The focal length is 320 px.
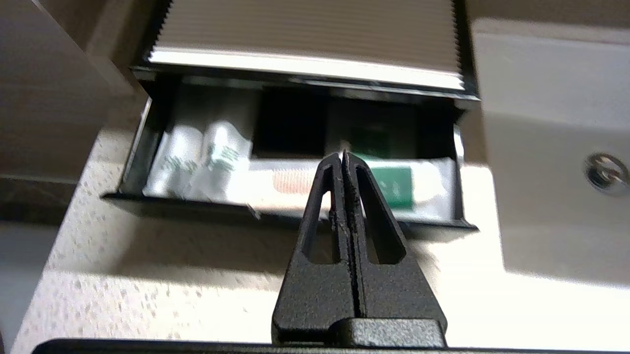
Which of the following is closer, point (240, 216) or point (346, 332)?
point (346, 332)

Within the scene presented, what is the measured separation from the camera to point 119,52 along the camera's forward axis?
25.0 cm

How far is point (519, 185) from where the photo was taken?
373 mm

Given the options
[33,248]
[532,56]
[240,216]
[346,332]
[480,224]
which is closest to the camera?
[346,332]

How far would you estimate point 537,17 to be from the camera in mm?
322

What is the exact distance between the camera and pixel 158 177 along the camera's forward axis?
206 millimetres

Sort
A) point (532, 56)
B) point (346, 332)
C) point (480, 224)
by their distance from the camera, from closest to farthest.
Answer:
point (346, 332) → point (480, 224) → point (532, 56)

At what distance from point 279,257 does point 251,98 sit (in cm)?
11.5

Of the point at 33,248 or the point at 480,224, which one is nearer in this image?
the point at 480,224

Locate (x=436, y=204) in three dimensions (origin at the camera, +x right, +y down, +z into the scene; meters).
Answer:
(0.072, 0.014, 0.189)

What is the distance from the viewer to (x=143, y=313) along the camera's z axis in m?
0.207

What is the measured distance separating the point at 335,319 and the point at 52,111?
366 millimetres

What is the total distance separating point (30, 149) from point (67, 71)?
0.221 meters

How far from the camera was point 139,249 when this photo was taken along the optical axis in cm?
22.2

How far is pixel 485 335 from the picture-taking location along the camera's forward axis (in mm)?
205

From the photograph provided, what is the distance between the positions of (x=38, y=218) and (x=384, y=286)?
571 mm

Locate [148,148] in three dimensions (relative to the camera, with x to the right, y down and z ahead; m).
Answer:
(-0.111, -0.022, 0.212)

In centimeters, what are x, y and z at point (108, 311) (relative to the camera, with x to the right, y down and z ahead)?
(-13.5, 8.5, 20.8)

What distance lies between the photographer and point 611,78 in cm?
35.7

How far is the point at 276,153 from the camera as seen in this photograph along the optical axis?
0.227 m

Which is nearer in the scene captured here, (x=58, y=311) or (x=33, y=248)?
(x=58, y=311)

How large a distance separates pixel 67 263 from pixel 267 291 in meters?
0.140

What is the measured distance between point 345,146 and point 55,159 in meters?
0.405
